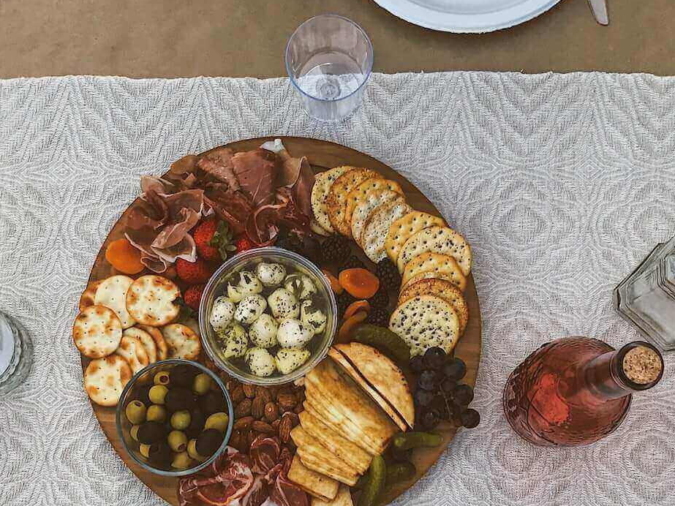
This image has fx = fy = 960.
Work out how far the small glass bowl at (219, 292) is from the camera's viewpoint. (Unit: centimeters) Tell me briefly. The depth of the small glass bowl at (219, 292) is 78.3 centimeters.
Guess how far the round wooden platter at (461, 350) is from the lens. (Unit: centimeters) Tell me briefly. Along the camera's viewing axis, the round wooden platter at (461, 350) is 81.4 centimeters out.
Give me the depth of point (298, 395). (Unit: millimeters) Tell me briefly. From where the picture was taken, point (298, 395) is about 792 millimeters away.
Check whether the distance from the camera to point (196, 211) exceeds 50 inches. no
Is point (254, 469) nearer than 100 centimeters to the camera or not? yes
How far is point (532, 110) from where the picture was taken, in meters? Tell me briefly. From the viewpoint of this photo, point (532, 110) is 0.885 meters away.
